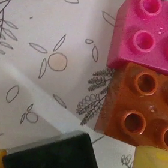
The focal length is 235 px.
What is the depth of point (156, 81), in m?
0.092
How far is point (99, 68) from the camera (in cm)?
11.3
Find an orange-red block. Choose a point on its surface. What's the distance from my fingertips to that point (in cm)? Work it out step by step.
Where the fingertips would meet: at (71, 159), depth ≈ 9.4 cm
Orange-red block: at (149, 106), depth ≈ 9.3 cm
Ahead = object depth - fingertip depth = 9.3 - 9.4 = -0.1 cm
Right of the fingertips ≈ 3.1 cm
Down from the fingertips ≈ -2.2 cm
Distance = √(ahead² + right² + down²) = √((-0.1)² + 3.1² + (-2.2)²) = 3.8 cm
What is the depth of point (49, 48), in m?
0.113
